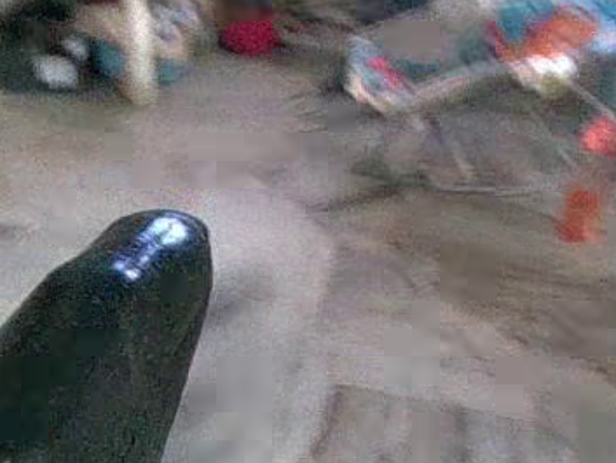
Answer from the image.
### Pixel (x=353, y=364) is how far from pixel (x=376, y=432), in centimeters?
Straight line: 13.3 centimeters.

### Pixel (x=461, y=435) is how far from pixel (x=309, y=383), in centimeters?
Straight line: 24.3 centimeters.

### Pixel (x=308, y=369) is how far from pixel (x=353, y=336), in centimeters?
Straight line: 10.5 centimeters.

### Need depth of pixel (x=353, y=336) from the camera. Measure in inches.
The depth is 47.0 inches.

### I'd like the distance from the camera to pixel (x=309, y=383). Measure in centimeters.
I'd estimate 111.2 centimeters.

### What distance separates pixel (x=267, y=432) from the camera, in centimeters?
Estimated at 104.3 centimeters.

